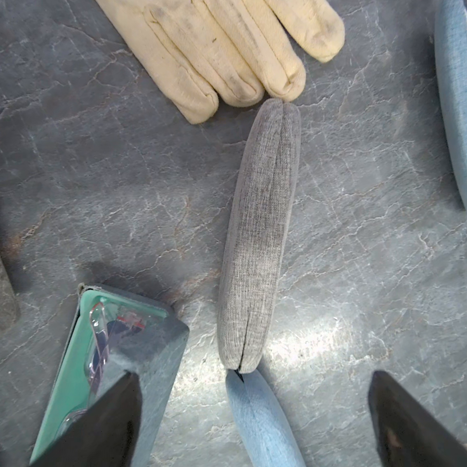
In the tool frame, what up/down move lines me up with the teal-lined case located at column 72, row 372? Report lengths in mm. down 84
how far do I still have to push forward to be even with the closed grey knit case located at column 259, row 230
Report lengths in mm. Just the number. 75
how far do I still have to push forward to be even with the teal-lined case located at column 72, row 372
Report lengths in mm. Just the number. 70
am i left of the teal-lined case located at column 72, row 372 No.
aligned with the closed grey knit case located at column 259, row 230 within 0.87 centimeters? No.
